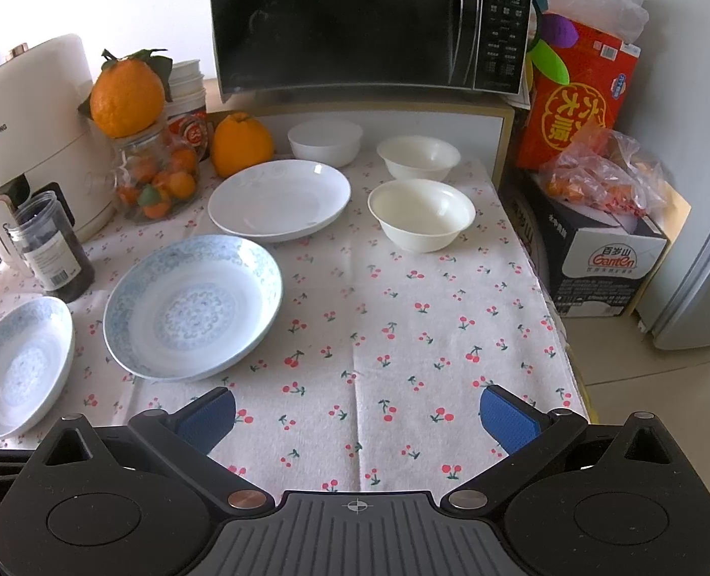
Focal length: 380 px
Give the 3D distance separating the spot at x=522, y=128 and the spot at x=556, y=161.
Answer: My estimate is 0.105 m.
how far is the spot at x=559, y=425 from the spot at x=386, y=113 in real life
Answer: It's about 0.579 m.
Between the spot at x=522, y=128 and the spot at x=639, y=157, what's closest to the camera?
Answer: That would be the spot at x=639, y=157.
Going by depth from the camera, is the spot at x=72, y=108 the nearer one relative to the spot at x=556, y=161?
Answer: Yep
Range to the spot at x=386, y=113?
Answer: Somewhere near 0.564 m.
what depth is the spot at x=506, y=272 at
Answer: About 0.381 m from the camera.
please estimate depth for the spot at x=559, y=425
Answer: Maybe 0.078 m.
